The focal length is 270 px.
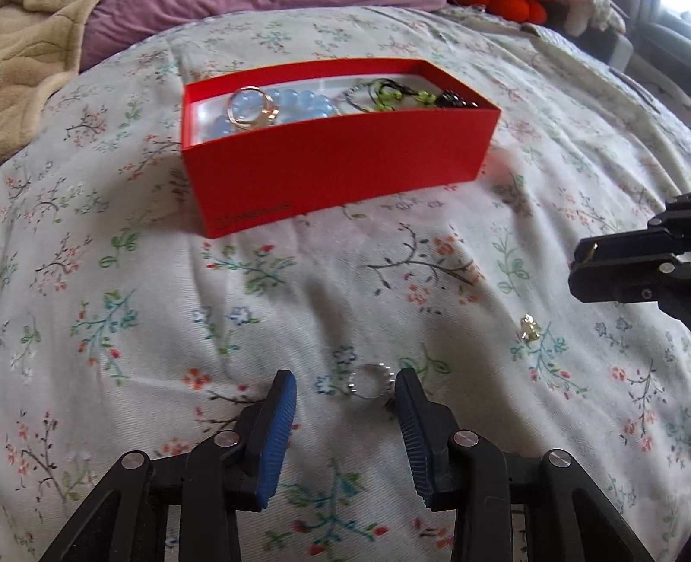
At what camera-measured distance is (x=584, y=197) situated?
7.67 inches

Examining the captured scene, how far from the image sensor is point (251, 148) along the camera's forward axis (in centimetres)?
12.6

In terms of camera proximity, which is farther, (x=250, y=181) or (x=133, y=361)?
(x=250, y=181)

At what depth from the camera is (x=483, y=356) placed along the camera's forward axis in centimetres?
12.9

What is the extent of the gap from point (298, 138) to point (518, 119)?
0.845 feet

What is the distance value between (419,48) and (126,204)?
1.299ft

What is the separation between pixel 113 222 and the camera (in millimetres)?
154

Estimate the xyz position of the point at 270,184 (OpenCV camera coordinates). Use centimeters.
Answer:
(-3.7, -5.2, 14.6)

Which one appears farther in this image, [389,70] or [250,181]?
[389,70]

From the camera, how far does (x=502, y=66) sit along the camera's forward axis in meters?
0.334

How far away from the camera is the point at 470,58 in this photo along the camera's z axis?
33.6 cm

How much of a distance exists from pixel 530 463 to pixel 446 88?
0.754 ft

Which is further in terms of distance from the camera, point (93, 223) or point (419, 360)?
point (93, 223)

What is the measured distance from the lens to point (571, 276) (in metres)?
0.114

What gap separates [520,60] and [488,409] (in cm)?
53.3

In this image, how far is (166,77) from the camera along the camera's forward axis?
238 mm

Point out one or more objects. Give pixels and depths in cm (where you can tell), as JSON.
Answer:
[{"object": "silver ring", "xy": [372, 385]}, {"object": "red box", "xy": [337, 173], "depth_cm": 15.6}]

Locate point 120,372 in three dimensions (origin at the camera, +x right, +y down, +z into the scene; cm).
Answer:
(-10.0, 3.6, 11.1)
